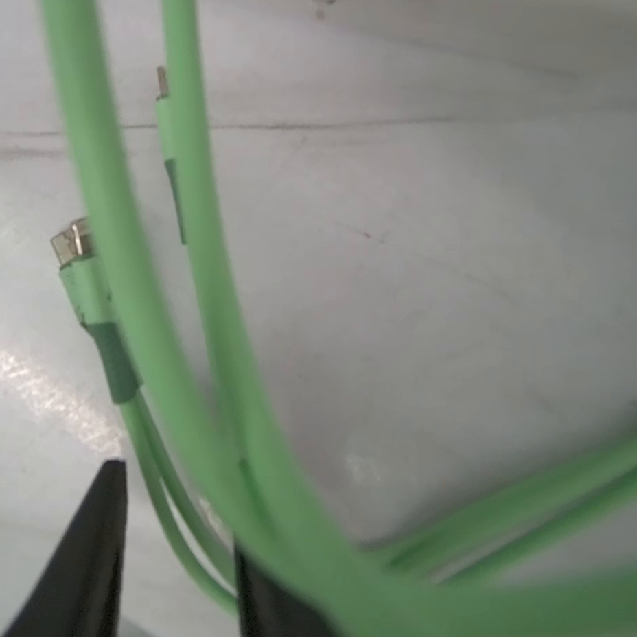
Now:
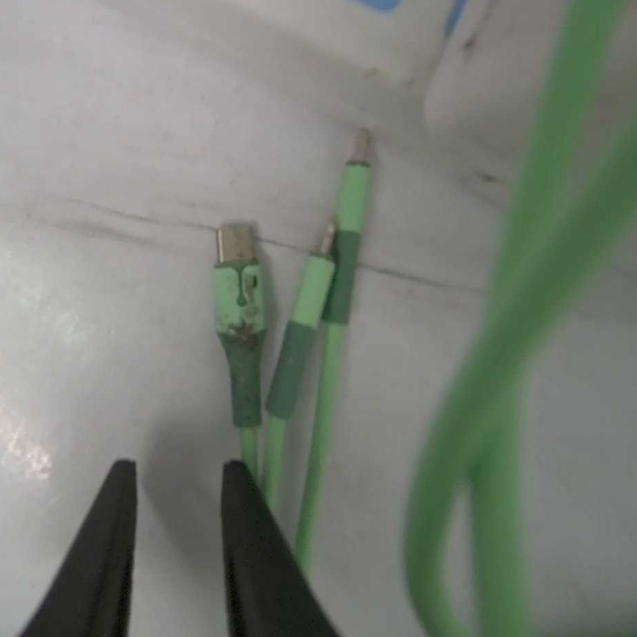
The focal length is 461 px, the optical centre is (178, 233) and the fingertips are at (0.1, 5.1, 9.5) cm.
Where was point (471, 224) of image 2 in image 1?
[340, 55]
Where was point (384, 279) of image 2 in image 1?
[277, 134]
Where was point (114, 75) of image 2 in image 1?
[1, 15]
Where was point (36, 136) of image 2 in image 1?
out of view
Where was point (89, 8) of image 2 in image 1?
out of view
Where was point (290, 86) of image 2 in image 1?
out of view
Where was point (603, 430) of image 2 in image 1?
[532, 234]
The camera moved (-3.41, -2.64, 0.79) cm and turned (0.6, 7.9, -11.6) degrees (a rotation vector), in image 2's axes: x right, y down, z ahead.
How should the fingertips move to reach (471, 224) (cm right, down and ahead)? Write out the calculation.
Match in image 1: (340, 55)
Lens distortion: small
With the camera's turn undone = (340, 55) rotated by (-0.6, -7.9, 11.6) degrees = (301, 96)
Parallax in x = 301 - 471 = -170 px
Pixels from centre = 301 - 178 = 123 px
Depth = (focal length · move right - pixels from centre · move ahead) / parallax = (461 · (-3.41) - 123 · 0.79) / (-170) = (-1572.01 - 97.17) / (-170) = -1669.18 / (-170) = 9.8 cm
Right of the camera = (x - centre x) · depth / focal length = (471 - 178) · 9.8 / 461 = 6.2 cm
Down from the camera = (y - centre y) · depth / focal length = (224 - 233) · 9.8 / 461 = -0.2 cm
Offset = (right, down, depth) - fingertips = (6.2, -0.2, 9.8) - (0.1, 5.1, 9.5) = (6.1, -5.3, 0.3) cm
Between the fingers? no
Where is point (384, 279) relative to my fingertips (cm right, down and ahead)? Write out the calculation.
Match in image 1: (277, 134)
Lens distortion: small
With the camera's turn undone = (277, 134) rotated by (-0.6, -7.9, 11.6) degrees = (229, 156)
Parallax in x = 229 - 384 = -155 px
Pixels from centre = 229 - 178 = 51 px
Depth = (focal length · move right - pixels from centre · move ahead) / parallax = (461 · (-3.41) - 51 · 0.79) / (-155) = (-1572.01 - 40.29) / (-155) = -1612.3 / (-155) = 10.4 cm
Right of the camera = (x - centre x) · depth / focal length = (384 - 178) · 10.4 / 461 = 4.6 cm
Down from the camera = (y - centre y) · depth / focal length = (279 - 233) · 10.4 / 461 = 1.0 cm
Offset = (right, down, depth) - fingertips = (4.6, 1.0, 10.4) - (0.1, 5.1, 9.5) = (4.5, -4.1, 0.9) cm
Between the fingers? no
